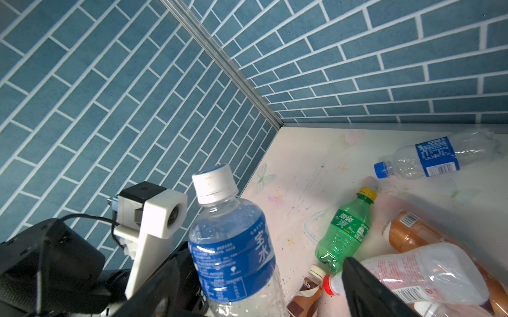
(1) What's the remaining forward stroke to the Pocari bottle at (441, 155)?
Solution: 20 cm
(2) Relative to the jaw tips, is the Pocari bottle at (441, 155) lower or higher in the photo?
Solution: higher
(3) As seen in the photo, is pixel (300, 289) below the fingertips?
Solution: yes
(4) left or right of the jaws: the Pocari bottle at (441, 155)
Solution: right
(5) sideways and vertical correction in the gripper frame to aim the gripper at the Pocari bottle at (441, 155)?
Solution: right: 30 cm; down: 3 cm
